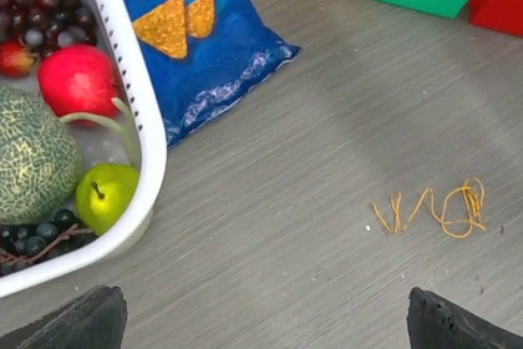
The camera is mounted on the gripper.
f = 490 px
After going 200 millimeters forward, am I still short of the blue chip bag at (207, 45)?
Yes.
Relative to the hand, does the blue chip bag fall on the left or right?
Left.
